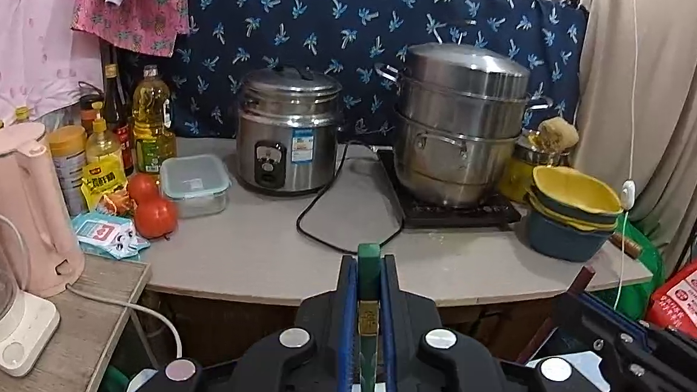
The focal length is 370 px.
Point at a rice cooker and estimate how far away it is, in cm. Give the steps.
Pixel: (288, 133)
Edge pixels: (237, 129), (336, 135)
Size in the image = sqrt((336 - 237)^2 + (135 - 129)^2) = 99 px
Real size: about 22.1 cm
Distance from the camera = focal length * real size / size in the image = 370 * 22.1 / 99 = 82.6 cm
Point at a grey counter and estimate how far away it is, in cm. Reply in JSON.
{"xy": [270, 260], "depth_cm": 63.3}
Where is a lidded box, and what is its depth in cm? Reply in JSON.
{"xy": [194, 184], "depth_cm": 71.1}
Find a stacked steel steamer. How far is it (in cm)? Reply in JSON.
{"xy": [460, 120], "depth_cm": 69.8}
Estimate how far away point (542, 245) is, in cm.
72.8
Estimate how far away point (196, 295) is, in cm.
53.9
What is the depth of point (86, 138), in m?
0.628
